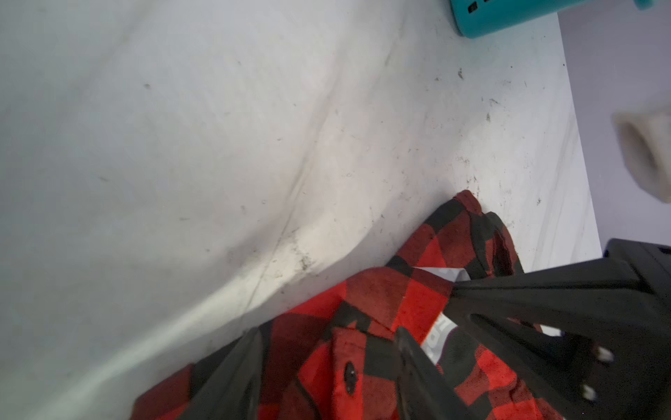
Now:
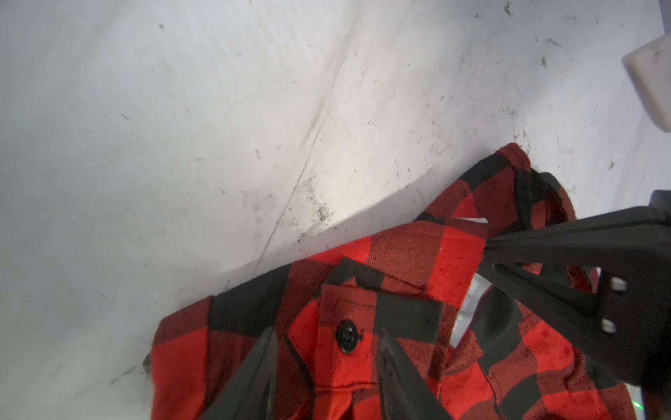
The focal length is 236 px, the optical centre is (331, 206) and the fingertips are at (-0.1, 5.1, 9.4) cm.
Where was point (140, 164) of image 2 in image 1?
[118, 228]
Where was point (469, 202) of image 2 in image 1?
[434, 245]
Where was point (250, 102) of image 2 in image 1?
[236, 160]
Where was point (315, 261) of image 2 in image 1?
[296, 313]
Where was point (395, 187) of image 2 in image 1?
[370, 232]
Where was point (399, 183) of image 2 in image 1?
[374, 229]
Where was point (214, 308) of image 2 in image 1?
[195, 376]
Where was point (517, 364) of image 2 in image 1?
[473, 385]
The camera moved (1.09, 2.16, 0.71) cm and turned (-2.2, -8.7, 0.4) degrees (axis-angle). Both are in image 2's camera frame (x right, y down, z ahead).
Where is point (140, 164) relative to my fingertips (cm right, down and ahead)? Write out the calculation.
In image 1: (118, 228)
Lens distortion: small, but non-square pixels can throw off triangulation
Depth by eye ≈ 10.1 cm
Right of the camera = (x - centre x) × depth / focal length = (140 - 331) × 10.1 / 236 = -8.2 cm
Down from the camera = (y - centre y) × depth / focal length = (164 - 206) × 10.1 / 236 = -1.8 cm
From the fingertips = (right, down, depth) - fingertips = (-8.2, -1.8, 10.1) - (-0.1, 5.1, 9.4) = (-8.1, -6.9, 0.7) cm
Between the fingers? no
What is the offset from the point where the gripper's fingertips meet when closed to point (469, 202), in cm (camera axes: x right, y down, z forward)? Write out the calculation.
In image 1: (434, 245)
Lens distortion: small, but non-square pixels can throw off triangulation
Depth by eye ≈ 15.7 cm
Right of the camera = (x - centre x) × depth / focal length = (469 - 331) × 15.7 / 236 = 9.2 cm
Down from the camera = (y - centre y) × depth / focal length = (202 - 206) × 15.7 / 236 = -0.3 cm
From the fingertips = (right, down, depth) - fingertips = (9.2, -0.3, 15.7) - (-0.1, 5.1, 9.4) = (9.3, -5.4, 6.3) cm
Between the fingers? no
